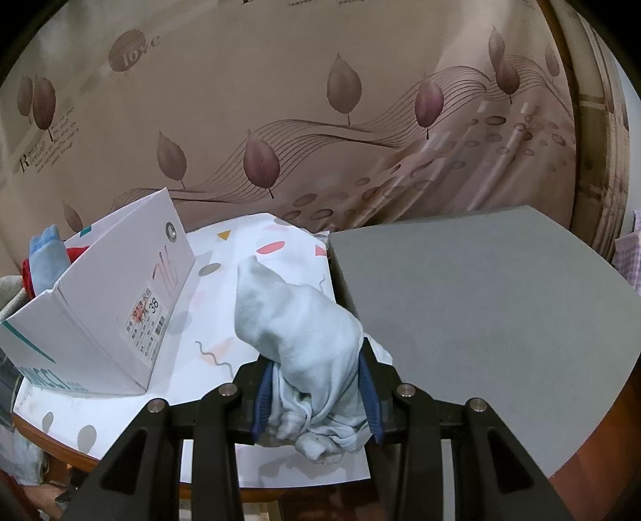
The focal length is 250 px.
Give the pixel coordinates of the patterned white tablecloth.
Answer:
[224,281]

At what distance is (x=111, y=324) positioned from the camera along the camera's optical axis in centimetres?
13.4

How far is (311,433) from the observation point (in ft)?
0.301

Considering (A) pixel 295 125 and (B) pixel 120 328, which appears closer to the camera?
(B) pixel 120 328

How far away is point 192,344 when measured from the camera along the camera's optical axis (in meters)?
0.188

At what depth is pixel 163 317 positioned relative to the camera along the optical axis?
0.693 ft

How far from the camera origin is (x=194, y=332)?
201 mm

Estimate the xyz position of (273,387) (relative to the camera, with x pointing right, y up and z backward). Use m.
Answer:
(-0.018, -0.045, -0.092)

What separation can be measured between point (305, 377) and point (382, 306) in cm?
16.5

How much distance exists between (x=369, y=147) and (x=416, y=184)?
0.313 ft

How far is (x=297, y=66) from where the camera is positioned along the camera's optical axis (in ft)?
0.812

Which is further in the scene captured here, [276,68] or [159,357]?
[276,68]

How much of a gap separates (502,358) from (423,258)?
0.539 ft

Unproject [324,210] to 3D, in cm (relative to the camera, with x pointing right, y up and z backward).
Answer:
(1.6, 12.0, -43.9)

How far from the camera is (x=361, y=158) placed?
35.9 centimetres

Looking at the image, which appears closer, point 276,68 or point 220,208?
point 276,68

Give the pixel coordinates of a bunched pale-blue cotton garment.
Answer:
[297,337]

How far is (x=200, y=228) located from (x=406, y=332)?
0.401 metres

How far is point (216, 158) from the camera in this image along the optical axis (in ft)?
1.109
